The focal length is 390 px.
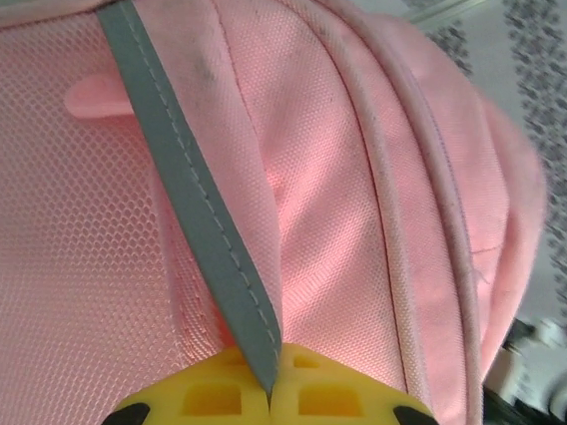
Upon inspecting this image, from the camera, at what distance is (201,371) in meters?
0.07

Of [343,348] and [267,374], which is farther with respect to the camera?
[343,348]

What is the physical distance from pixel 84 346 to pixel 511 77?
787 mm

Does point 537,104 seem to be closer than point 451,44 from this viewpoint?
Yes

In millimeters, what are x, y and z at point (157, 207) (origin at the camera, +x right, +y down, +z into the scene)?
(-27, -1, 84)

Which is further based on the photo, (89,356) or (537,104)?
(537,104)

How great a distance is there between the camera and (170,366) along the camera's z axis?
0.287 ft

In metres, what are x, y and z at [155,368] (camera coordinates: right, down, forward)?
(-0.030, 0.036, 0.088)

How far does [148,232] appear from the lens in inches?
3.35

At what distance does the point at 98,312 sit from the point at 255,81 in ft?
0.23

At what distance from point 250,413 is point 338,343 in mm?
60

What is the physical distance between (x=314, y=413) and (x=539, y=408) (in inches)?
12.37

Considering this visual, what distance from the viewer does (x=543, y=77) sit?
0.66 metres

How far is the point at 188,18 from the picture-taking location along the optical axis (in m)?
0.10

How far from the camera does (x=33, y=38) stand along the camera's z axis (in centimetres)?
8.2

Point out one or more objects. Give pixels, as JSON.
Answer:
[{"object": "grey strip", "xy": [195, 197]}]

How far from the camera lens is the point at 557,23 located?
0.64 metres

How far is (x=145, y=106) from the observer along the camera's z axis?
7.8cm
